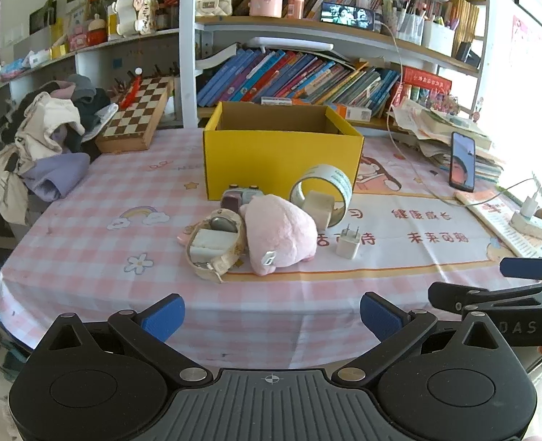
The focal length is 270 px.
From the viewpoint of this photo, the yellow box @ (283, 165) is 15.8 inches away.
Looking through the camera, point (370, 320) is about 4.7 inches away.
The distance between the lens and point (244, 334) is 11.4 inches.
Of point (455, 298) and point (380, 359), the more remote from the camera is point (455, 298).
